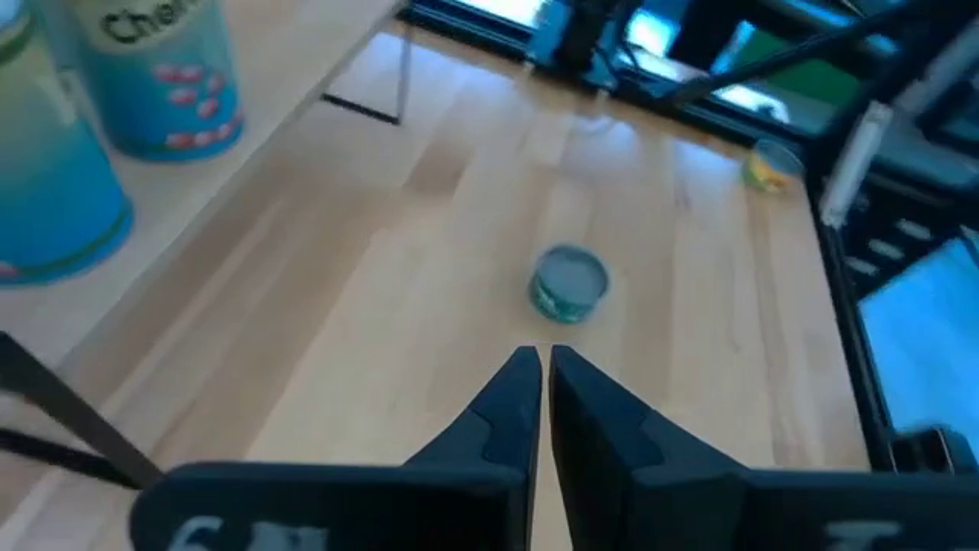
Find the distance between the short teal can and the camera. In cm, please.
approximately 42.6 centimeters
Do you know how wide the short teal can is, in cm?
approximately 6.3 centimeters
